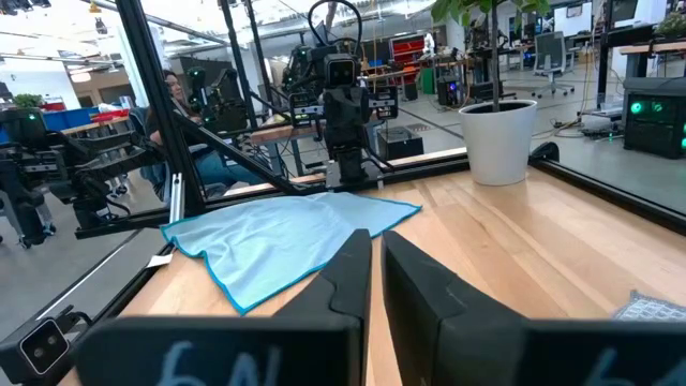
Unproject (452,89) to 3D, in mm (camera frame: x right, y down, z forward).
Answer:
(1077, -1012, 3339)

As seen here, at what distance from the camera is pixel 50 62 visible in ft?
12.728

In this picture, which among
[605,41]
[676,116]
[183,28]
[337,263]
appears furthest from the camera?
[183,28]

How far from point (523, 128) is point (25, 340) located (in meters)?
0.723

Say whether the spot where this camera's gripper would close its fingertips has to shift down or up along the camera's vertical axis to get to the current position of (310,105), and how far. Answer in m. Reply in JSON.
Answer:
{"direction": "up", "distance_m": 0.172}

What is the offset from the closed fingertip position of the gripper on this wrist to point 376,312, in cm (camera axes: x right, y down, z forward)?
(2.6, 10.5, 25.1)

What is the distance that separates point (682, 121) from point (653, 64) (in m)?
0.476

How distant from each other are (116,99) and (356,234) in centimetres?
506.4

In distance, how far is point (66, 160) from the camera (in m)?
0.779

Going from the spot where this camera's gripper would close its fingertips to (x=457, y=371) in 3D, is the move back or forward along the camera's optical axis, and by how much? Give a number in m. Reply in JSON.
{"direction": "back", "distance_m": 0.057}

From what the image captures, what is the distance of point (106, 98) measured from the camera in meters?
4.189

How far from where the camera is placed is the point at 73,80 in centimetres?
402.2

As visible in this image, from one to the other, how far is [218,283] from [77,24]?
4.929 m

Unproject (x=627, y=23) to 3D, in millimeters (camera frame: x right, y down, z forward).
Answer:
(1759, -1052, 2110)

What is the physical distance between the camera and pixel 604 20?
7.069ft

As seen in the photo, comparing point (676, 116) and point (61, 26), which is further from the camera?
point (61, 26)

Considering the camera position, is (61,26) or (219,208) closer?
(219,208)

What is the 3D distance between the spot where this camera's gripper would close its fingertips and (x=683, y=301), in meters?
0.361

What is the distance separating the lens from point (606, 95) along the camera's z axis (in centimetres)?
236.7

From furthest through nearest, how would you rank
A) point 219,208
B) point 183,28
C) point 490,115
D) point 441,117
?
1. point 183,28
2. point 441,117
3. point 219,208
4. point 490,115

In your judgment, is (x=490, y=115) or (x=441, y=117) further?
(x=441, y=117)

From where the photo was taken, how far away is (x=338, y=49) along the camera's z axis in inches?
24.78

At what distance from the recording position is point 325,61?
60.7 cm

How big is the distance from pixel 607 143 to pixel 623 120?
0.544 ft

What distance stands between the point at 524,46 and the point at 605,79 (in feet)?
3.898

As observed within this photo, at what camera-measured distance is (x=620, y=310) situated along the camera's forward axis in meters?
0.305

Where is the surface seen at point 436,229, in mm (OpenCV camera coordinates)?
(143, 54, 521)
